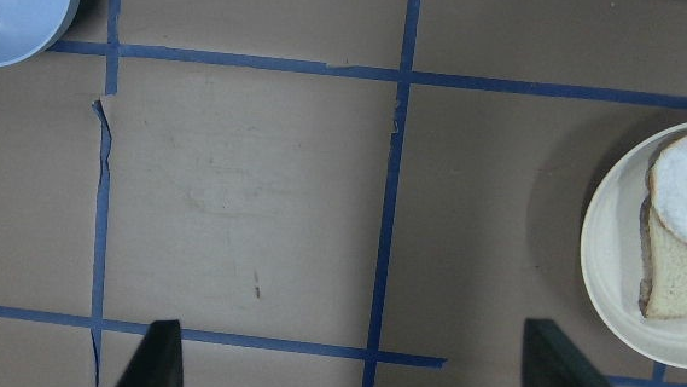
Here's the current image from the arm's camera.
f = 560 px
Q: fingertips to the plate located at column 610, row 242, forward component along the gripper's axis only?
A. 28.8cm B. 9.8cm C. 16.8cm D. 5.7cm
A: A
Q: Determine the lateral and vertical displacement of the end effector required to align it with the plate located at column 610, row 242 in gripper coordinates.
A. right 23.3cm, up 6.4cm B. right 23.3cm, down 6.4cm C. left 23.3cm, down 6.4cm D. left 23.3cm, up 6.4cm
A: B
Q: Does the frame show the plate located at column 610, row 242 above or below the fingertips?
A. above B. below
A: A
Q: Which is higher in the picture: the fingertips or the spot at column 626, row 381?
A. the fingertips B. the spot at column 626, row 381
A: A
